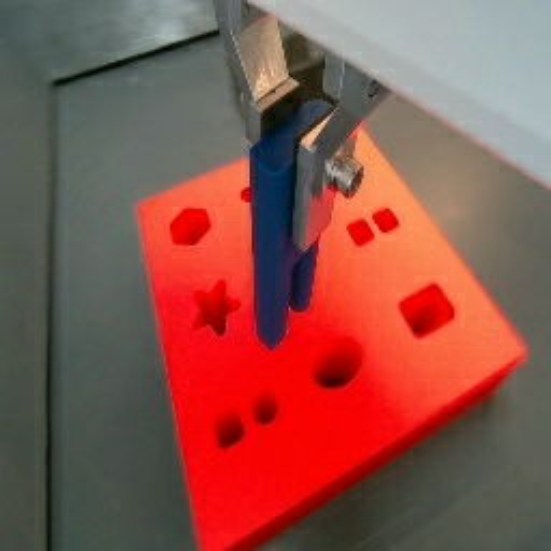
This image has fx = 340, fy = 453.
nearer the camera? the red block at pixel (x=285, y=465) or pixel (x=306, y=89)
red block at pixel (x=285, y=465)
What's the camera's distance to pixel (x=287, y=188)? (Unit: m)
0.12
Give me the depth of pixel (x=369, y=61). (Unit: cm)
7
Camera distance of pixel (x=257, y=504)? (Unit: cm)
19
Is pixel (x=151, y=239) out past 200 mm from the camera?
yes
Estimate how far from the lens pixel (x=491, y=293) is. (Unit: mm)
303
